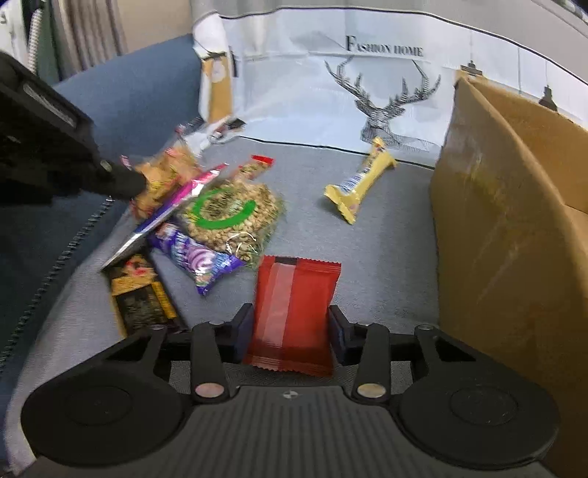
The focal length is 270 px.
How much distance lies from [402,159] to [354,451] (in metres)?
0.33

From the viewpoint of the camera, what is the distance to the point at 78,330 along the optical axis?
169 mm

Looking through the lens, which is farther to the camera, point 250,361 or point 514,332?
point 250,361

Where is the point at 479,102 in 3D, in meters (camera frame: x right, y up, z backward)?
(0.130, 0.099, -0.137)

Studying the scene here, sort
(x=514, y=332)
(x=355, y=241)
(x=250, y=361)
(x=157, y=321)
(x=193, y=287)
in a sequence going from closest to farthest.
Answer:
(x=514, y=332)
(x=250, y=361)
(x=157, y=321)
(x=193, y=287)
(x=355, y=241)

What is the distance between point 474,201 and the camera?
0.478 ft

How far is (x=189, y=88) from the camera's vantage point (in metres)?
0.32

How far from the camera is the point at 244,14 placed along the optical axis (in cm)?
35.2

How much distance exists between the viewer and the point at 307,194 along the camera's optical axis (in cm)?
27.1

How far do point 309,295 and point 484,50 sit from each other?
485 millimetres

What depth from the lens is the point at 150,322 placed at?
0.16 metres

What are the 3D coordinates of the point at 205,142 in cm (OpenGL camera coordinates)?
(-12.5, 15.2, -36.6)

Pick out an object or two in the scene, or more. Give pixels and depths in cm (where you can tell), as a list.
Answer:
- open cardboard box (515, 239): 9.3 cm
- green ring (228, 213)
- yellow bar (362, 180): 24.6 cm
- purple candy packet (198, 261): 19.4 cm
- dark gold-edged packet (143, 298): 17.7 cm
- red snack packet (294, 309): 13.9 cm

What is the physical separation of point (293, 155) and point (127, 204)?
20.4 cm

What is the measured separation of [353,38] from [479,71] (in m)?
0.22

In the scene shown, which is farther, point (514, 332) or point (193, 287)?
point (193, 287)

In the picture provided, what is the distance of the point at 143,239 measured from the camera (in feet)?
0.72

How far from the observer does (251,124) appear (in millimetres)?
405
